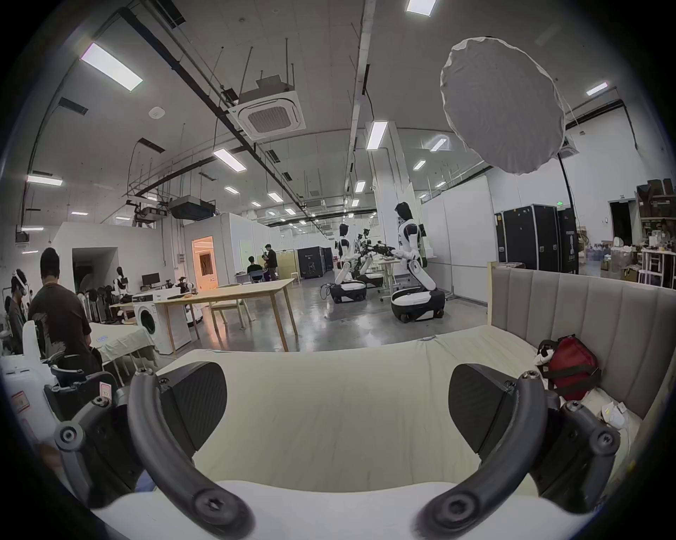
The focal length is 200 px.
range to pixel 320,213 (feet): 29
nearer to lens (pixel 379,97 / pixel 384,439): pixel 384,439
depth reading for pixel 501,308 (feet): 3
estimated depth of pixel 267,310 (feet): 14
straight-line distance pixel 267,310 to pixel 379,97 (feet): 19
